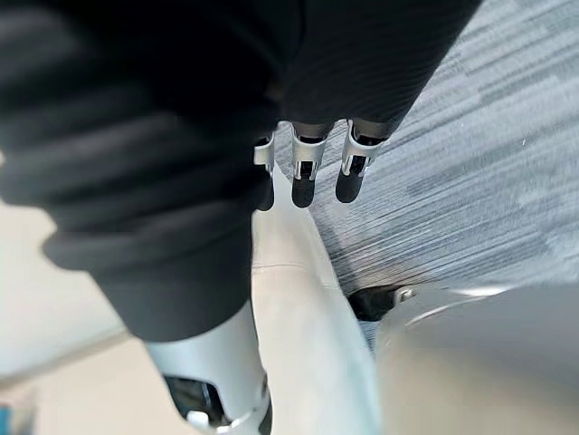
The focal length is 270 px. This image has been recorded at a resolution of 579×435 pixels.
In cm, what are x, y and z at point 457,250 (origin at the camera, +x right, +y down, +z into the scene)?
(33.9, 4.2, 53.3)

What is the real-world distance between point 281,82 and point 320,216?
1.937 feet

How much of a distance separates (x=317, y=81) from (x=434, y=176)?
60.2 centimetres

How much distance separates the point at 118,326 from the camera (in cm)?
21.6

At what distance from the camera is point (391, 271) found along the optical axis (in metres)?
0.563

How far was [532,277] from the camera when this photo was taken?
48.5cm

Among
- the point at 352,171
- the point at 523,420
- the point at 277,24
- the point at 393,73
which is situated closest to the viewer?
the point at 277,24

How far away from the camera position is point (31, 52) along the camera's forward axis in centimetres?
3.4

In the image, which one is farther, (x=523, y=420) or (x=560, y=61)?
(x=560, y=61)

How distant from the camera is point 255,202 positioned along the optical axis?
0.060 metres

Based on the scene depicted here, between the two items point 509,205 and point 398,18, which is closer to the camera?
point 398,18

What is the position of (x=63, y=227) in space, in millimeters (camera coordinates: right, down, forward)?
(-38, 0, 48)

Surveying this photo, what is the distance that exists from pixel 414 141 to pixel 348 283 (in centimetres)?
34.1

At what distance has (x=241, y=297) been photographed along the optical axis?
63mm

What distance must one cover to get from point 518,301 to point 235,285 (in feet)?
0.434

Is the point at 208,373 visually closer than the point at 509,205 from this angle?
Yes

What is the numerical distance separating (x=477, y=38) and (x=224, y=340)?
2.706 feet

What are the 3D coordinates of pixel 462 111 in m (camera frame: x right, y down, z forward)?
(0.381, -0.247, 0.579)

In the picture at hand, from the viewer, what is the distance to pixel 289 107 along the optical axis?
72 mm

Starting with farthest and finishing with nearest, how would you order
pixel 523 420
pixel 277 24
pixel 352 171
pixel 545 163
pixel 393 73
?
1. pixel 545 163
2. pixel 352 171
3. pixel 523 420
4. pixel 393 73
5. pixel 277 24

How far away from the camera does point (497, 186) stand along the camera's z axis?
1.747 ft

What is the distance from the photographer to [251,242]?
65 mm

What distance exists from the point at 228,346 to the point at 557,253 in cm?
65.0
